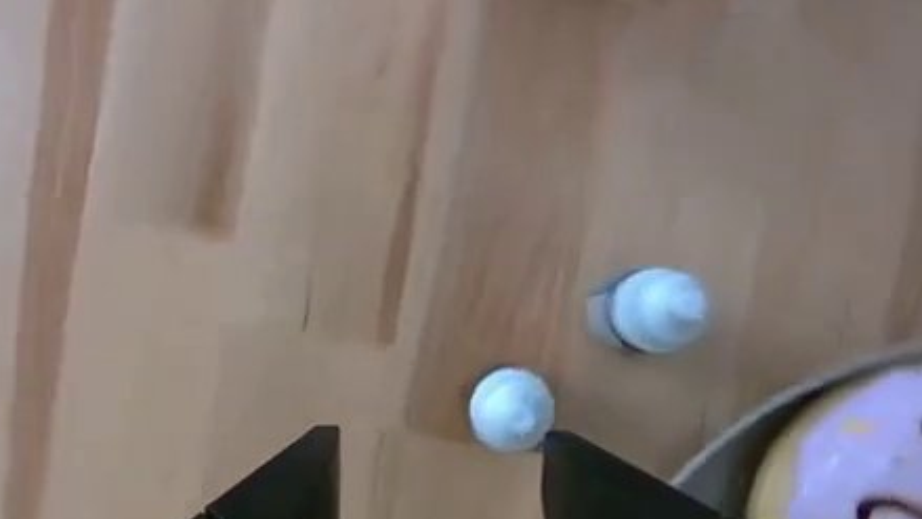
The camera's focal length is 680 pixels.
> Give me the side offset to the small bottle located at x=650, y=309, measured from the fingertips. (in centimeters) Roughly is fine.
right by 4 cm
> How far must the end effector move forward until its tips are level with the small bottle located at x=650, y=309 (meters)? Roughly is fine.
~0.03 m
